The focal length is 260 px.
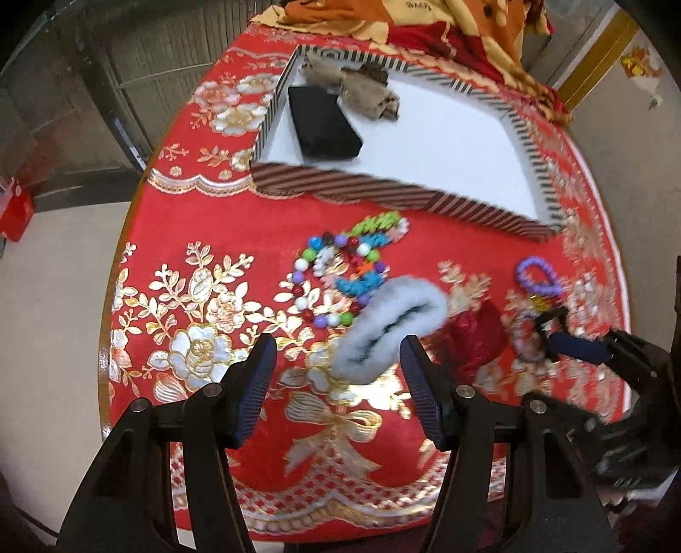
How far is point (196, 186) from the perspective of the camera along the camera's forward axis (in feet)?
0.649

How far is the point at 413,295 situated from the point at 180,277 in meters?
0.168

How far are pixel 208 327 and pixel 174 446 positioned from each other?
101 mm

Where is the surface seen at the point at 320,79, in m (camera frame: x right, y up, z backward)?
(-0.019, 0.227, -0.237)

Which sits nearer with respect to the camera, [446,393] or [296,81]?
[446,393]

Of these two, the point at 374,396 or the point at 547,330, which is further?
the point at 547,330

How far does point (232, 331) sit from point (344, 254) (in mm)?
101

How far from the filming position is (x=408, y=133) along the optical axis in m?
0.251

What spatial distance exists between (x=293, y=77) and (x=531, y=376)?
1.404ft

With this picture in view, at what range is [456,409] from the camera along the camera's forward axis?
0.231ft

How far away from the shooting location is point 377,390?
177 mm

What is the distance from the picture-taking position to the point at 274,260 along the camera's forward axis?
0.631 feet

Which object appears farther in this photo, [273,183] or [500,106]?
[500,106]

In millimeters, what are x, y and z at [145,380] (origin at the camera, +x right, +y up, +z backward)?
(-145, -78, -148)

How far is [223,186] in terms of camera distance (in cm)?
20.2

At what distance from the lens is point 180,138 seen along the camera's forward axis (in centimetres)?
20.0

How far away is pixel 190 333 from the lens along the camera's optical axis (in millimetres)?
167

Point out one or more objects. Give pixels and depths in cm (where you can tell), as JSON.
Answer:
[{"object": "tray", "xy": [409, 198], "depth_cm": 20.4}, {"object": "bead string", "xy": [336, 272]}, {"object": "black pouch", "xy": [324, 123], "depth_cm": 19.5}, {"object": "fluffy clip", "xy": [390, 326], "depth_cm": 15.1}]
